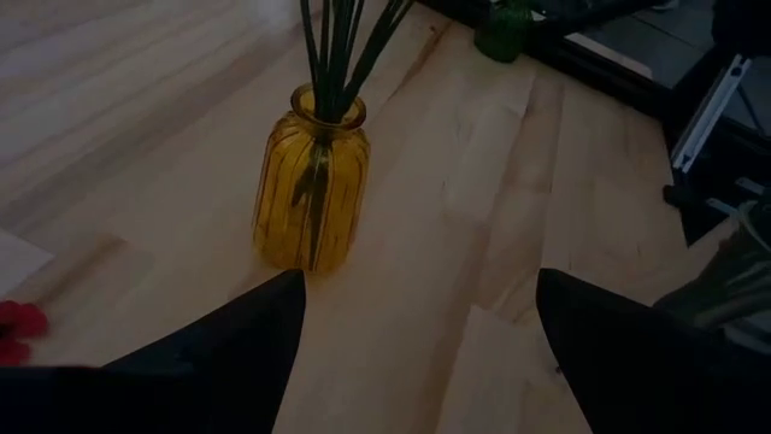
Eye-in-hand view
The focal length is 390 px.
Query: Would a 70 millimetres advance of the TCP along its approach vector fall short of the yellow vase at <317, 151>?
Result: yes
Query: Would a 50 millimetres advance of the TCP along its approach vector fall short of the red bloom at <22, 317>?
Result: yes
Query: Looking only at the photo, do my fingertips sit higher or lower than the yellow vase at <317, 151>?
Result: lower
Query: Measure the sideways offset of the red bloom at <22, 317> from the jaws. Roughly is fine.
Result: left 8 inches
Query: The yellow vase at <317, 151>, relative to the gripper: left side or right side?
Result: left
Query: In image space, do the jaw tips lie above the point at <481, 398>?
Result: yes
